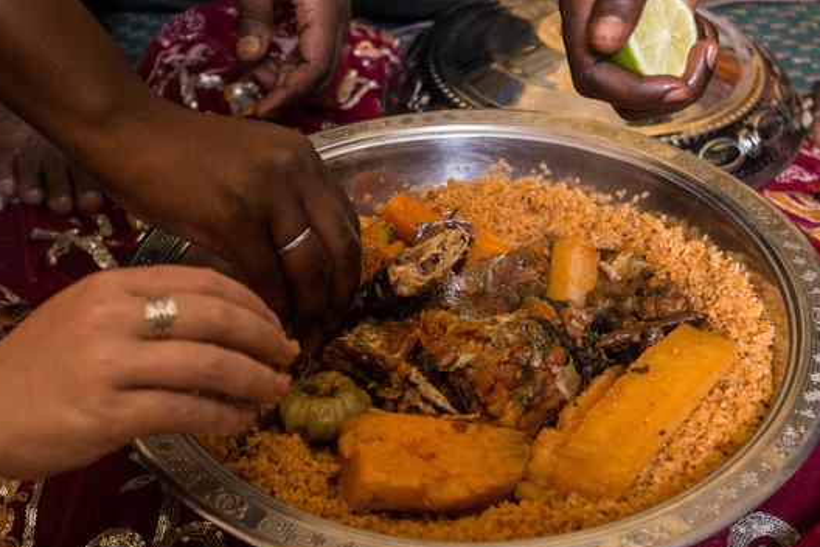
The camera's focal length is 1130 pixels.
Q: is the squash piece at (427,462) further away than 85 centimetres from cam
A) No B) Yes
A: A
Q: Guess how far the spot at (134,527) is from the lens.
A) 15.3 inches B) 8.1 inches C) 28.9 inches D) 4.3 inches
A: C
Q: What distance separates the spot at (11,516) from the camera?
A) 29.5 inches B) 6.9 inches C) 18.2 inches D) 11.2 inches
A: A
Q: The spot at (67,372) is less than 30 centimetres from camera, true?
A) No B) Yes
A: A
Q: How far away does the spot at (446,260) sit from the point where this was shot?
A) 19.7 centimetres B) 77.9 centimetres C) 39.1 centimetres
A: B
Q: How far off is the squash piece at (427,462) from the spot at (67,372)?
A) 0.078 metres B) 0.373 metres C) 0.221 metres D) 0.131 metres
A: C
